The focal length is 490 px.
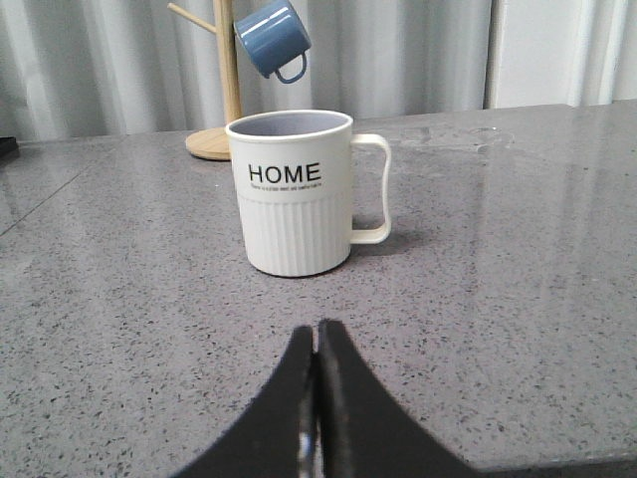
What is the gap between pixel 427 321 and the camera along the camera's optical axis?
27.5 cm

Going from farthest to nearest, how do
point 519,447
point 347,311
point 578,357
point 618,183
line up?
point 618,183
point 347,311
point 578,357
point 519,447

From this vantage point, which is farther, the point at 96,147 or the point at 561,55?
the point at 561,55

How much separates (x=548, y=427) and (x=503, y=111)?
0.637m

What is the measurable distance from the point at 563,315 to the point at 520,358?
1.96 inches

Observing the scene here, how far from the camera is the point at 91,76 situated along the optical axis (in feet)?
2.404

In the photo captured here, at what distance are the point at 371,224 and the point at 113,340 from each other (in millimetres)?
211

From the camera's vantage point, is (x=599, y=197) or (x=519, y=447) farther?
(x=599, y=197)

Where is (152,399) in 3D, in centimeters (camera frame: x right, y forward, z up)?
(-7.6, 23.1, -8.1)

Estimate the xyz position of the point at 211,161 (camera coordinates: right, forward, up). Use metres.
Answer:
(-0.125, 0.591, 0.079)

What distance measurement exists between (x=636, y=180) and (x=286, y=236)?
0.350 meters

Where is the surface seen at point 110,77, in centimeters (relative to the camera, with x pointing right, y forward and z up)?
(-29.9, 72.2, 22.0)

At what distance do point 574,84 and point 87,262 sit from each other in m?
0.722

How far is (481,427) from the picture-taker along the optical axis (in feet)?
0.677

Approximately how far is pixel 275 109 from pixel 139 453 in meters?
0.622

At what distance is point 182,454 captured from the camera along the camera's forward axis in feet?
0.664

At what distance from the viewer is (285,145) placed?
0.934 ft

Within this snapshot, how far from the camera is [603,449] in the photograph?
19.4cm

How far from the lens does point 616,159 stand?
0.513 metres

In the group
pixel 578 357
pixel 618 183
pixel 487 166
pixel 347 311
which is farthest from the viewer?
pixel 487 166

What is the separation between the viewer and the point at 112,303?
311 mm

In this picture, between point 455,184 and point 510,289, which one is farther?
point 455,184

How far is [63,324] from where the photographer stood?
29.2cm
